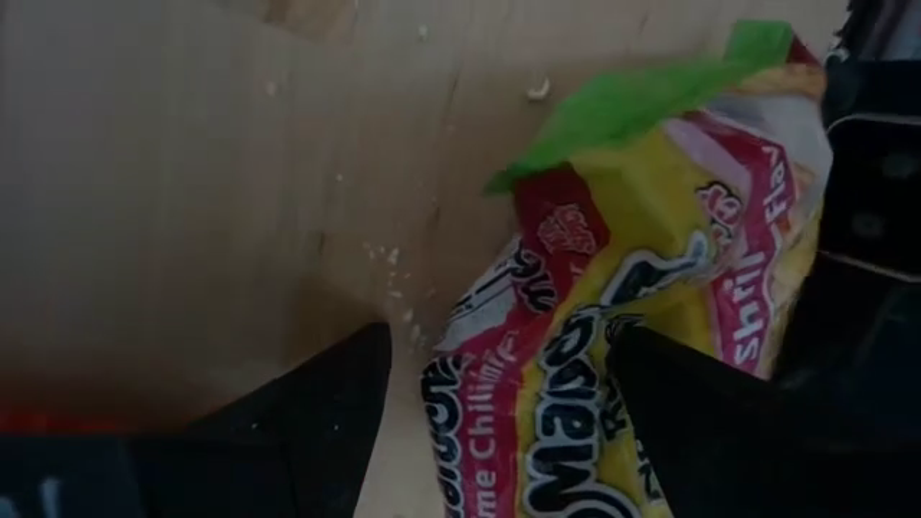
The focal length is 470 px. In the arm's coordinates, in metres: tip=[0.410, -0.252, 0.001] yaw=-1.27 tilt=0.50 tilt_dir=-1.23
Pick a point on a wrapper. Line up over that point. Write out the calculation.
Wrapper: pixel (649, 288)
Going straight down, the gripper lands at: (507, 344)
Gap right in the image ≈ 0.013 m
Gap up in the image ≈ 0.021 m
Image right, in the arm's axes = (cos(yaw), sin(yaw)) = (cos(-1.27), sin(-1.27)) = (0.296, -0.955)
Image up, in the arm's axes = (-sin(yaw), cos(yaw)) = (0.955, 0.296)
Move = gap right × image right + gap up × image up = 0.013 × (0.296, -0.955) + 0.021 × (0.955, 0.296) = (0.024, -0.006) m
New position = tip + move = (0.410, -0.252) + (0.024, -0.006) = (0.434, -0.258) m
Length of the move = √(0.024² + (-0.006)²) = 0.025 m
Lined up before the move (within 0.02 m)? 0.025 ≥ 0.02, so no
